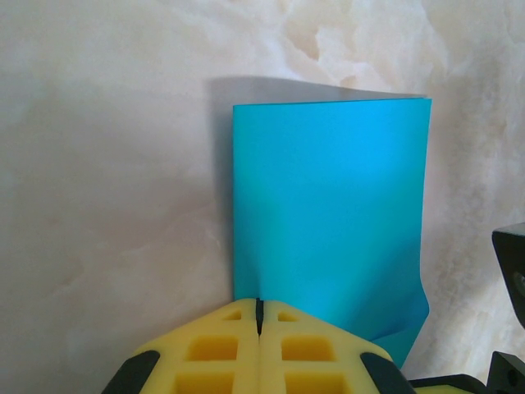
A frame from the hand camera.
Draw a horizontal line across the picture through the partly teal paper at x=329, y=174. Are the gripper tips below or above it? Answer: Below
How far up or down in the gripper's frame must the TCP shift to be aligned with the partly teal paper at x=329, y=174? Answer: Up: 3 centimetres
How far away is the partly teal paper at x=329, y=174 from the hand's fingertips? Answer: Around 5 centimetres
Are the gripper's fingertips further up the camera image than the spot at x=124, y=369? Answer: Yes
